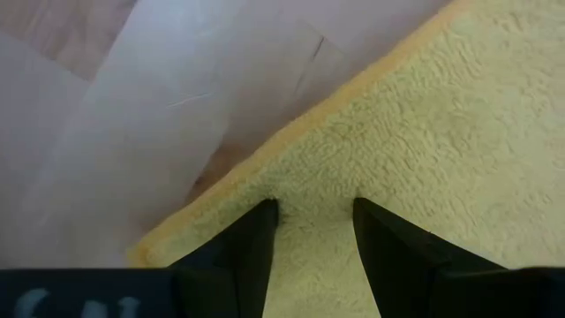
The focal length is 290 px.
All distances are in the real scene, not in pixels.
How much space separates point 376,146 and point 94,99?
89mm

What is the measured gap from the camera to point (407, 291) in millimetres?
67

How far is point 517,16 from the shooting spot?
0.298 feet

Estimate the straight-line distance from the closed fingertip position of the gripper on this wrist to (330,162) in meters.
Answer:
0.024

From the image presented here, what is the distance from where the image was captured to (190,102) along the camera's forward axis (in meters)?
0.087

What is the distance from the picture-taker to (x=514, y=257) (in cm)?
11.1

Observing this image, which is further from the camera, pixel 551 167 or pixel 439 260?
pixel 551 167

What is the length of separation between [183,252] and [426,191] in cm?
8.7

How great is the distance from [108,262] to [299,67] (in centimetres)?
9.2

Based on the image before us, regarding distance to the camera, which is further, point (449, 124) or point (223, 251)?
point (449, 124)

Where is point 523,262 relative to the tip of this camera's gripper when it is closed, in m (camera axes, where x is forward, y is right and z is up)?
(0.003, 0.085, -0.021)

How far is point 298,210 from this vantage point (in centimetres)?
10.0

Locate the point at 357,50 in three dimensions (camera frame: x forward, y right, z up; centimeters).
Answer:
(9.0, 2.3, 3.5)

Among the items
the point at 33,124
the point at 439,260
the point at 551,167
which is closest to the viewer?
the point at 439,260

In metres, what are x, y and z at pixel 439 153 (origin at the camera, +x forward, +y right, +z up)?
(0.099, 0.054, 0.003)

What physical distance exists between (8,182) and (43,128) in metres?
0.021

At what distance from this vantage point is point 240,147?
0.307 feet

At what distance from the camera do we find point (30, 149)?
8.4 centimetres

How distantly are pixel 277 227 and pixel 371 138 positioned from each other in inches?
1.74

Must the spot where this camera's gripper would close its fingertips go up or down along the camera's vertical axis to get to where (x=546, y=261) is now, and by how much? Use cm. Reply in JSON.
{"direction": "down", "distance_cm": 2.3}

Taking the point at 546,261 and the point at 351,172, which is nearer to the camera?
the point at 351,172

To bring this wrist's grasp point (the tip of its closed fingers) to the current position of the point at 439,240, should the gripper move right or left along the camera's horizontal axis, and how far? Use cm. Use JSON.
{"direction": "right", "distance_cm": 2.8}

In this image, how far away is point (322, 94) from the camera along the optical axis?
92mm

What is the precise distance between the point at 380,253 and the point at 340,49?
0.205 feet

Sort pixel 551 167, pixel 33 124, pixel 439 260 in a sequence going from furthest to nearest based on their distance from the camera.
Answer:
1. pixel 551 167
2. pixel 33 124
3. pixel 439 260

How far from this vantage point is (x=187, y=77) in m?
0.085

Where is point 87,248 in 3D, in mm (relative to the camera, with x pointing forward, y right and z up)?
(95, -67, -29)
